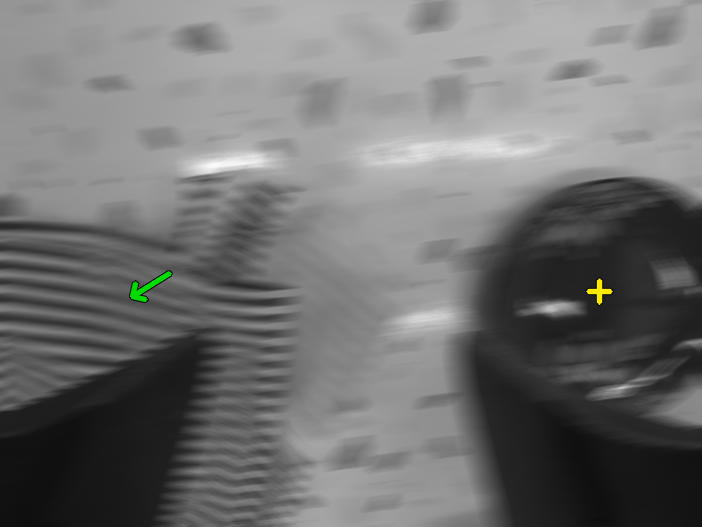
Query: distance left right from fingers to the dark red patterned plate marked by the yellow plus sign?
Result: right: 16 centimetres
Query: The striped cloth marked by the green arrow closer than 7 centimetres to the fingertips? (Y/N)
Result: N
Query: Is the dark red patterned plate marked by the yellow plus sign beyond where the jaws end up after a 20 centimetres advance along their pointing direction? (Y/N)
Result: N
